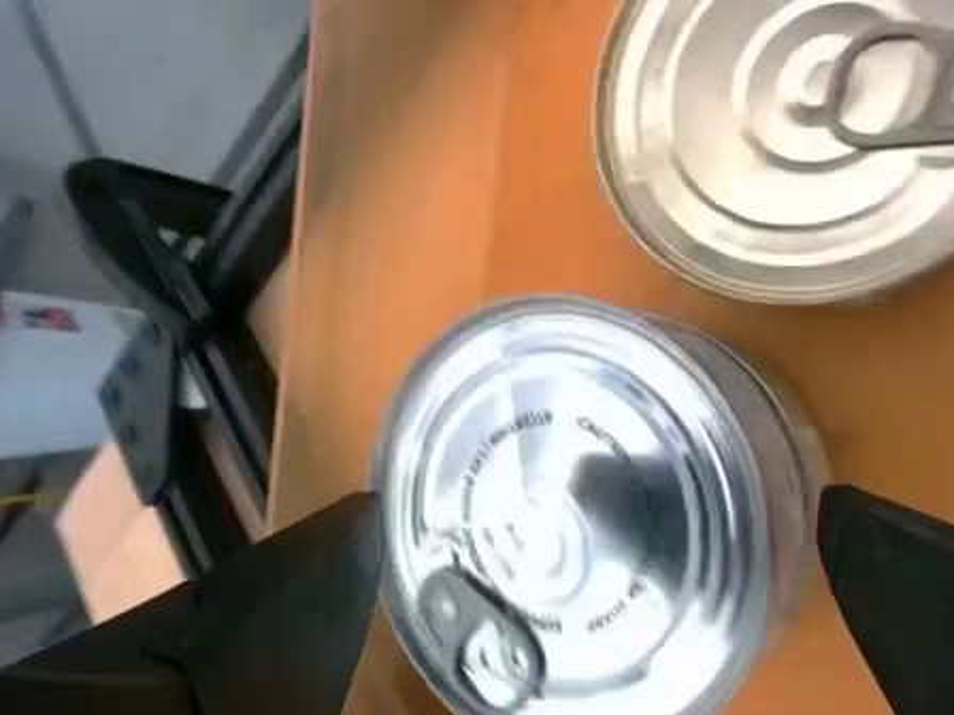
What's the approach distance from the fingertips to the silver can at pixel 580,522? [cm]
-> 0.5 cm
